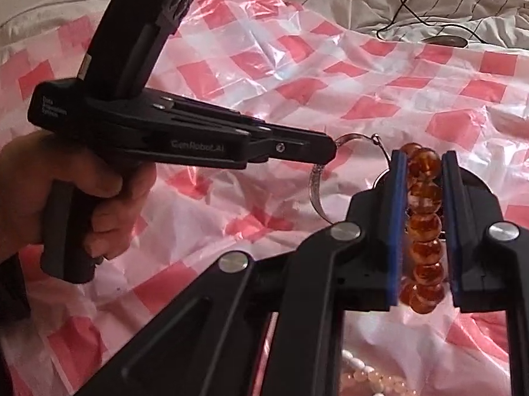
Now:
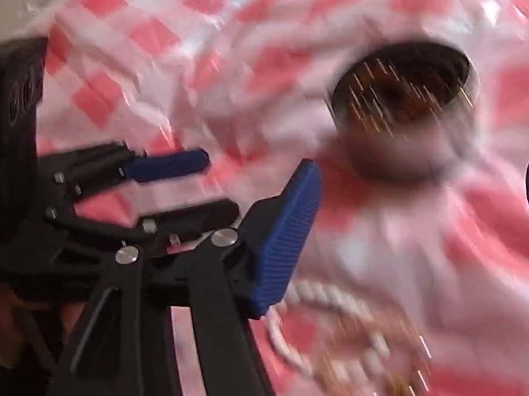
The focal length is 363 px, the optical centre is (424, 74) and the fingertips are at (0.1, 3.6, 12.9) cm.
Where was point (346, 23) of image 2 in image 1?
[383, 131]
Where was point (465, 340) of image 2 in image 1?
out of view
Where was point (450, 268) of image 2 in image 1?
[449, 346]
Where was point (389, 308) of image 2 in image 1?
[392, 368]
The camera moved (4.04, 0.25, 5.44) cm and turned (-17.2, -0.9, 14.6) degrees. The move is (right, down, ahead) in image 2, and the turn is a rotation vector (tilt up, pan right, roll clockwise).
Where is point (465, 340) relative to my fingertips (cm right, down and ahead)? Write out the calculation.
Same point in image 1: out of view, so can't triangulate
Estimated depth ≈ 13.7 cm
Right of the camera ≈ 1.9 cm
Down from the camera ≈ 12.6 cm
From the fingertips = (right, down, depth) − fingertips = (1.9, 12.6, 13.7) − (0.1, 3.6, 12.9) = (1.8, 9.0, 0.8) cm
Between the fingers? no
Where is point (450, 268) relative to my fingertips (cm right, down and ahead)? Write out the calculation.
Same point in image 1: (449, 346)
Lens distortion: too large to triangulate
Estimated depth ≈ 16.2 cm
Right of the camera ≈ 1.3 cm
Down from the camera ≈ 9.7 cm
From the fingertips = (right, down, depth) − fingertips = (1.3, 9.7, 16.2) − (0.1, 3.6, 12.9) = (1.2, 6.1, 3.3) cm
Between the fingers? no
